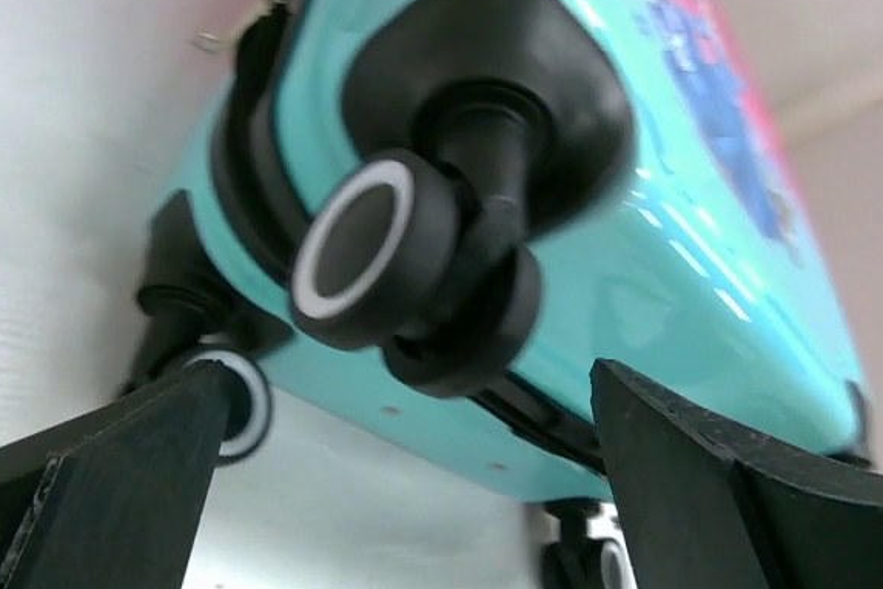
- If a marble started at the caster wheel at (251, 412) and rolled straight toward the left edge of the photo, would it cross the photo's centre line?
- No
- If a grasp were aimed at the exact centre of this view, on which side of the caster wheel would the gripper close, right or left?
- Right
